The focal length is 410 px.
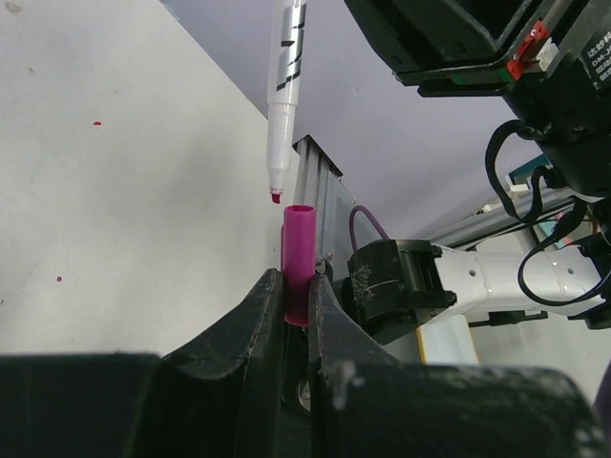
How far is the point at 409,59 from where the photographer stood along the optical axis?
161 mm

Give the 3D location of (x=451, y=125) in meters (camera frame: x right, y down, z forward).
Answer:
(0.210, -0.149, 0.592)

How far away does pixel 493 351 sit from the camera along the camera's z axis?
7.071ft

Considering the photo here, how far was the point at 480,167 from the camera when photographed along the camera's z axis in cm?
64.2

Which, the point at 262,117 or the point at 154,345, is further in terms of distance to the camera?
the point at 262,117

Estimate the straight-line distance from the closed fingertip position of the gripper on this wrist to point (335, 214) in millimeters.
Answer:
469

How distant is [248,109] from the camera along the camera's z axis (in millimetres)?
530

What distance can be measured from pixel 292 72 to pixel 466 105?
51.2 cm

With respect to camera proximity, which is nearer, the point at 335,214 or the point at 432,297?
the point at 432,297

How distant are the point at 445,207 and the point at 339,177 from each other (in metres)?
0.193

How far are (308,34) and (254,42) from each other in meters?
0.070

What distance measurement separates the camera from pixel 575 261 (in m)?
0.404

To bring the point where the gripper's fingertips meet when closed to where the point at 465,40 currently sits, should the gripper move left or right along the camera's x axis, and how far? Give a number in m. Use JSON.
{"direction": "right", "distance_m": 0.055}

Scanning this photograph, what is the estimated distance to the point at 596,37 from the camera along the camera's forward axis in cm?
15.3

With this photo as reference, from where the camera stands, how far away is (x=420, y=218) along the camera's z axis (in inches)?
28.85

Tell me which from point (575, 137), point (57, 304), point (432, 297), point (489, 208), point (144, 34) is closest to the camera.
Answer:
point (575, 137)

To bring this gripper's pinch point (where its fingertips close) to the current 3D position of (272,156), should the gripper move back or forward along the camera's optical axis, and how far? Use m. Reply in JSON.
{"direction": "back", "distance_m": 0.019}

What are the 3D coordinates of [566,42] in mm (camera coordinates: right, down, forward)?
(88, -63, 136)

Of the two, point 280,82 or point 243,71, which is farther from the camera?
point 243,71

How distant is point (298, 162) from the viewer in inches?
22.90

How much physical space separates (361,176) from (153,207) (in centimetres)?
40.4

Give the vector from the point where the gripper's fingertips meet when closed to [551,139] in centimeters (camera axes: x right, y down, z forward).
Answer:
(12.1, -6.2, 4.6)

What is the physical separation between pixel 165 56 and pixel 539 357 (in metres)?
2.234

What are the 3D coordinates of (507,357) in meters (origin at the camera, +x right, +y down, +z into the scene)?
(1.050, 0.667, 2.110)

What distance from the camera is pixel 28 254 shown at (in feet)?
0.801

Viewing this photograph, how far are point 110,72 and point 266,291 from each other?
324 mm

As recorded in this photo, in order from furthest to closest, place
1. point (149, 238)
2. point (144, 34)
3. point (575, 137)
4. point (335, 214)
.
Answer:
1. point (335, 214)
2. point (144, 34)
3. point (149, 238)
4. point (575, 137)
